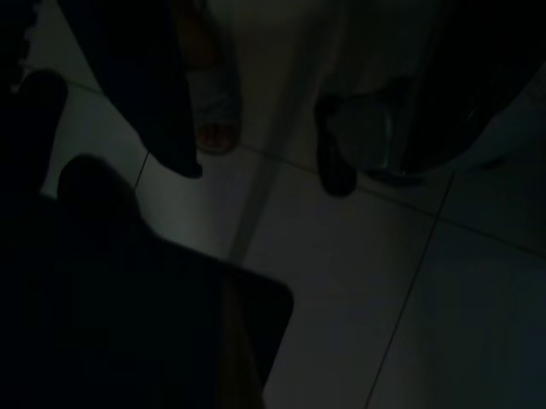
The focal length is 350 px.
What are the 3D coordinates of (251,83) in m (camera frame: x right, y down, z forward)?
(-0.039, -0.210, 0.618)

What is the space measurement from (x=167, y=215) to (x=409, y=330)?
1.604ft

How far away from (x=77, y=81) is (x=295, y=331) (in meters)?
0.60

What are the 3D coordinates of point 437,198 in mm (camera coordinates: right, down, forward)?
(306, -3, 644)

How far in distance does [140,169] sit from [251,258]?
0.842 ft

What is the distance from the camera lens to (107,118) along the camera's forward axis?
2.043 ft

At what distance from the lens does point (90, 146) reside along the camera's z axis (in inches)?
24.56

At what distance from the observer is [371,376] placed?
63.6 cm

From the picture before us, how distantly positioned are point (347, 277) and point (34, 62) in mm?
690

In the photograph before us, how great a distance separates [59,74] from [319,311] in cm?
64.1

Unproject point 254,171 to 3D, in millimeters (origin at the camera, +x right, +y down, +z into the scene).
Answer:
(-34, -52, 628)

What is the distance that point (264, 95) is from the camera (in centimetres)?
61.9

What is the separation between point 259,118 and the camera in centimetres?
61.9

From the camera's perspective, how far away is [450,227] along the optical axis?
0.64 meters

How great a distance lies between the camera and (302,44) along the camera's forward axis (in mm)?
621

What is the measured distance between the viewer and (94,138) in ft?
2.05

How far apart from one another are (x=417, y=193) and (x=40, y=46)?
29.16 inches

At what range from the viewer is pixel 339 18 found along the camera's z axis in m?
0.62
